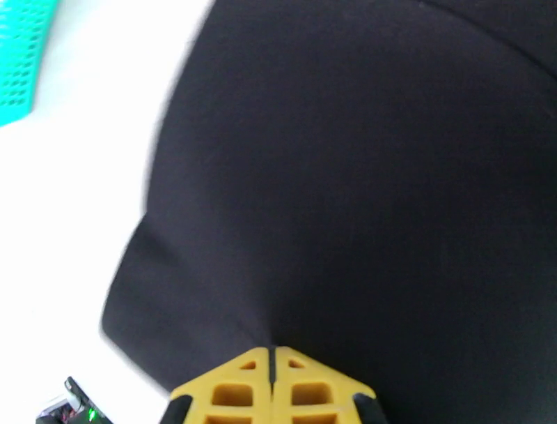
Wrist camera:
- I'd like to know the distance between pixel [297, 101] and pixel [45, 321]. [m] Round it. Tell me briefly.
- The distance is about 0.54m.
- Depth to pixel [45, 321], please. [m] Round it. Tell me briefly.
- Around 0.36m.
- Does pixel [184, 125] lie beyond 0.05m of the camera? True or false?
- true
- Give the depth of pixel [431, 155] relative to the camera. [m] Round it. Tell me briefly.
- That's 0.07m.
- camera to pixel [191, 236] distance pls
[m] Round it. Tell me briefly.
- It's roughly 0.11m from the lens.
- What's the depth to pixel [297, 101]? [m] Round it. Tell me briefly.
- About 0.09m from the camera.
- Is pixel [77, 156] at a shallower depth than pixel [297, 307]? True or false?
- false
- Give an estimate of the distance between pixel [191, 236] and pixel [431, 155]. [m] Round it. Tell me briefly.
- roughly 0.09m
